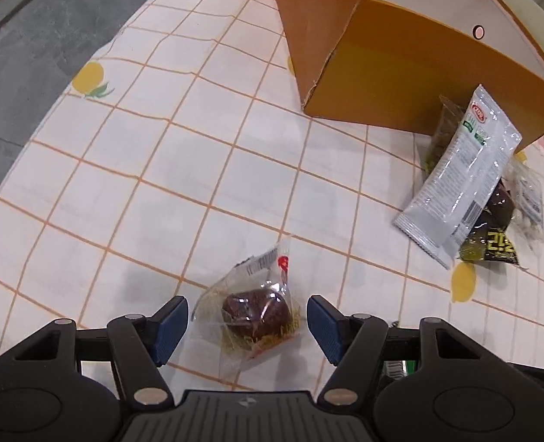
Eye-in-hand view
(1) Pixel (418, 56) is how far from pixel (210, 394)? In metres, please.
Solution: about 0.221 metres
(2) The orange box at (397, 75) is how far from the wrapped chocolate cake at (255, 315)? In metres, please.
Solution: about 0.183 metres
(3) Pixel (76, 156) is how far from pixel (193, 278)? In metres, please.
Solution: about 0.117 metres
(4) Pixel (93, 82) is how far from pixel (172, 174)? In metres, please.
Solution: about 0.113 metres
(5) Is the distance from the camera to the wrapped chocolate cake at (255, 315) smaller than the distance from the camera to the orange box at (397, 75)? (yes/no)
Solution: yes
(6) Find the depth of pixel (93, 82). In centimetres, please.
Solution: about 21.3 centimetres
